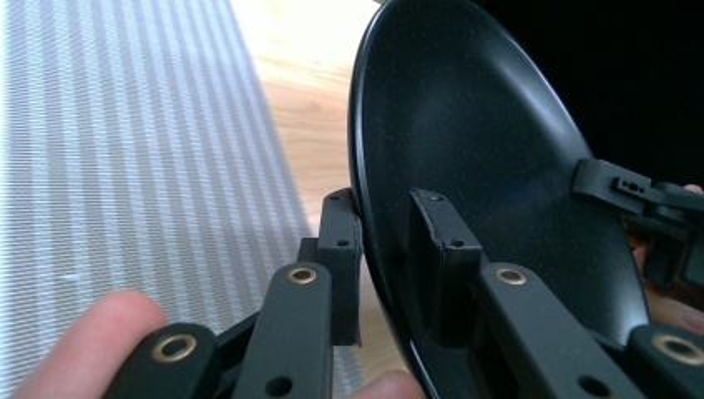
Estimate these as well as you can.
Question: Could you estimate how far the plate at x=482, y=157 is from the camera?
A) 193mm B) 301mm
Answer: A)

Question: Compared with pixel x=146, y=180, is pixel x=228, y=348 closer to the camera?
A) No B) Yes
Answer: B)

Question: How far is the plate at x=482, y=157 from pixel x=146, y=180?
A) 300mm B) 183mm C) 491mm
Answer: B)

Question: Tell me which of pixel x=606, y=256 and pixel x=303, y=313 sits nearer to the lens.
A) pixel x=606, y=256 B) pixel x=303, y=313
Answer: B)

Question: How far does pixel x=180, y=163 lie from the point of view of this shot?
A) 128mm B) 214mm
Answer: B)

